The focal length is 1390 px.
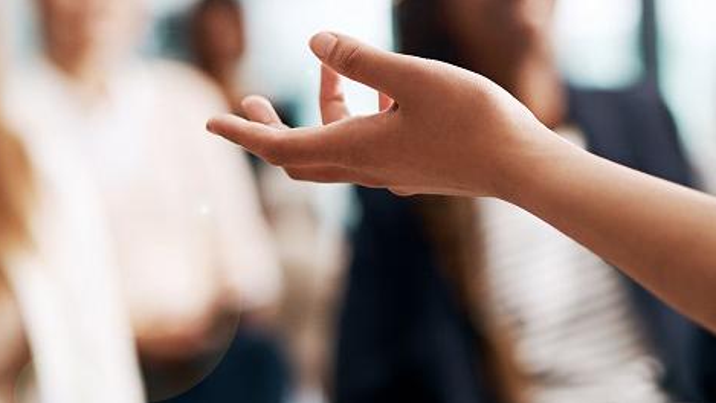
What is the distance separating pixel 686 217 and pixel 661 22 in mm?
5344

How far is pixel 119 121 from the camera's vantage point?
8.84ft

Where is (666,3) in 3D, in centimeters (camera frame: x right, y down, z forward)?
(129, -83, 583)

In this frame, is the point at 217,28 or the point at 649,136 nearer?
the point at 649,136

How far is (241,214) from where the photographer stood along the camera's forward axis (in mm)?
2945

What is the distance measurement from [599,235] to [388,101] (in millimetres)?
129

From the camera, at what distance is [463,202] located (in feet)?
5.69

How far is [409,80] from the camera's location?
660 mm

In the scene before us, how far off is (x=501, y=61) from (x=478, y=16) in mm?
70

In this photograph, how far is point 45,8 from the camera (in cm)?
282

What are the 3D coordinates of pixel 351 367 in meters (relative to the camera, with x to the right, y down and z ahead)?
(-0.01, 0.21, 1.75)

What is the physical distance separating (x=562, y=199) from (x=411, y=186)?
0.10 metres

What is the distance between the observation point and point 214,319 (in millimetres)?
2423

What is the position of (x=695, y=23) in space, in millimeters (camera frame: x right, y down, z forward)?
(1382, -730, 5713)

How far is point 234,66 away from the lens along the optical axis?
4297 mm

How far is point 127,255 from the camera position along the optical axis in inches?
91.5

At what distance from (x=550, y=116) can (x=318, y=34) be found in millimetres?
979

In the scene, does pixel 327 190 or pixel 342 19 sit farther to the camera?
pixel 327 190

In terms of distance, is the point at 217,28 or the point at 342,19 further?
the point at 217,28

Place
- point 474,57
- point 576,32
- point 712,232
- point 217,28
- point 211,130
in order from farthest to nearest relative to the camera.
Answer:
point 217,28 > point 576,32 > point 474,57 > point 211,130 > point 712,232

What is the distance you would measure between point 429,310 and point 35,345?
0.47 m

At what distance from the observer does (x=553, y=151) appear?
2.14 ft

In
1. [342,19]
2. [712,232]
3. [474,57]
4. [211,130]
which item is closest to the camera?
[712,232]
